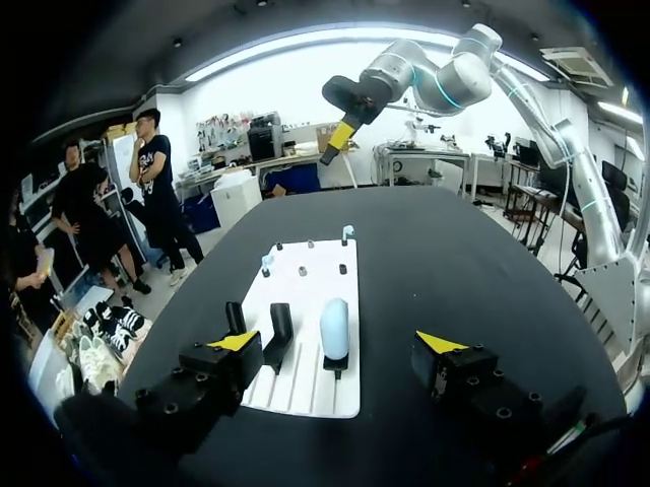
**Question:** What depth does the camera see the worktop at pixel (458, 255) at (inches)?
**Answer:** 13.1

**Question:** Please determine whether the earbuds at pixel (347, 231) is closer to the camera than the case at pixel (335, 328). True or false?
**Answer:** false

**Question:** dist the case at pixel (335, 328) to the worktop at pixel (458, 255) (inches)?
**Answer:** 10.8

